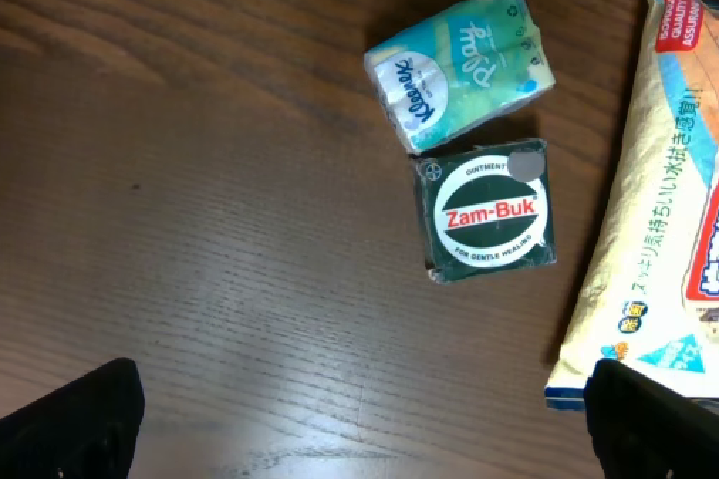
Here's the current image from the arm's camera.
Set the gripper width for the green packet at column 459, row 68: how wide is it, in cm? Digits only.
4.9
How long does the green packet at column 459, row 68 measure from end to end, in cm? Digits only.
7.6
